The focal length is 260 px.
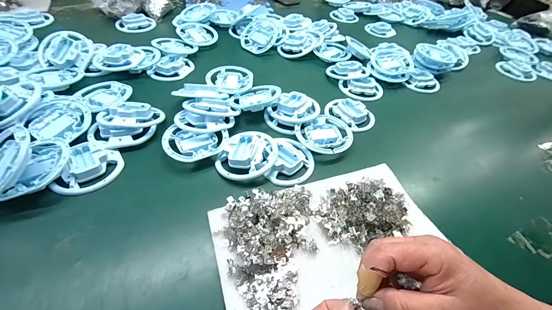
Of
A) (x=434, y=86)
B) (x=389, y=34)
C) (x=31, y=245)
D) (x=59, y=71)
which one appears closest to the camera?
(x=31, y=245)

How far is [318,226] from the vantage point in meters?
0.355

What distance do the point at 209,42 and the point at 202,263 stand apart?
0.593 m

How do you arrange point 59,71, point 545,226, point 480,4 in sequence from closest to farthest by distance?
point 545,226 → point 59,71 → point 480,4

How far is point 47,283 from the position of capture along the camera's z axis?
0.940ft

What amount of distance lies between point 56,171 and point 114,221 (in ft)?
0.377

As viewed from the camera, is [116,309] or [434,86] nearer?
[116,309]

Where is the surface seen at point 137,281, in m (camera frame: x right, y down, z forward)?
(-0.161, 0.147, 0.298)

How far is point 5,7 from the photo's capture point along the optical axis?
0.743 m

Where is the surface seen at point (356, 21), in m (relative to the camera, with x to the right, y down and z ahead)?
(0.297, -0.492, 0.945)

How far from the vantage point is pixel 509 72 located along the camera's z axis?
0.774 m

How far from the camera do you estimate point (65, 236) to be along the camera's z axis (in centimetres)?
32.4

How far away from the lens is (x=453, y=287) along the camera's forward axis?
19.6 centimetres

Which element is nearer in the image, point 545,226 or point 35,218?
point 35,218

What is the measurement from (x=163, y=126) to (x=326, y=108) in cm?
33.6

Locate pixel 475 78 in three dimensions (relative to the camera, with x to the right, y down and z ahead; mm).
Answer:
(575, -221, 741)

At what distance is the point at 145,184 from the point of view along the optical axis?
0.387 meters

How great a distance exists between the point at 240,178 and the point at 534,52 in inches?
43.38

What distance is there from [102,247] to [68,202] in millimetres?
97

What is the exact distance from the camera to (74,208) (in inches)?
13.87

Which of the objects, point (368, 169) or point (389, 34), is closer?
point (368, 169)

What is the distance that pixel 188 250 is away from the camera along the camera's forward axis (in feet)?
1.063

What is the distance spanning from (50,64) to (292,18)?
63.5cm
